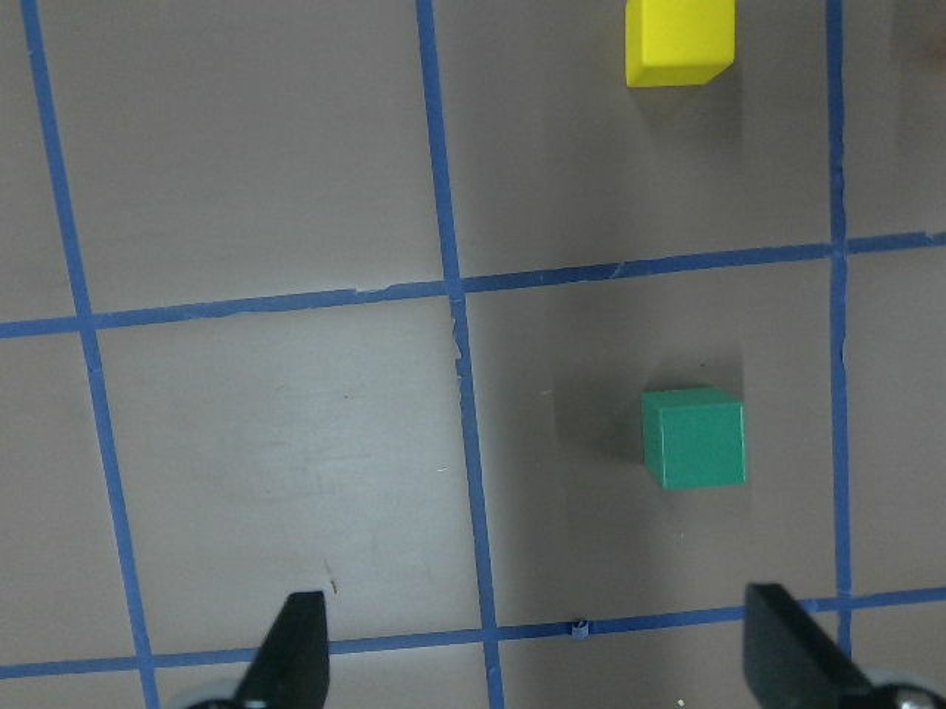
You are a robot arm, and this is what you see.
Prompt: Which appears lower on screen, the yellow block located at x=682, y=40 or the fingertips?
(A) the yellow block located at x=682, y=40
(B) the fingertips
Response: (B)

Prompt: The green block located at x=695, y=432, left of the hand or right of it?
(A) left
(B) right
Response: (B)

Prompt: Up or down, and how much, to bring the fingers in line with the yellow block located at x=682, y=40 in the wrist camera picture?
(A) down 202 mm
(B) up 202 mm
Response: (B)

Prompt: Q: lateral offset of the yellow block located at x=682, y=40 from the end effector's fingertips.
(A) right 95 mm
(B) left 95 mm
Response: (A)

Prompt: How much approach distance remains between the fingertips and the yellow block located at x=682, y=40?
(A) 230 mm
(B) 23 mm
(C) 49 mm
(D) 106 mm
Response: (A)

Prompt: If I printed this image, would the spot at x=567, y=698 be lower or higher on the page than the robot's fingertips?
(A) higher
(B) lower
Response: (B)

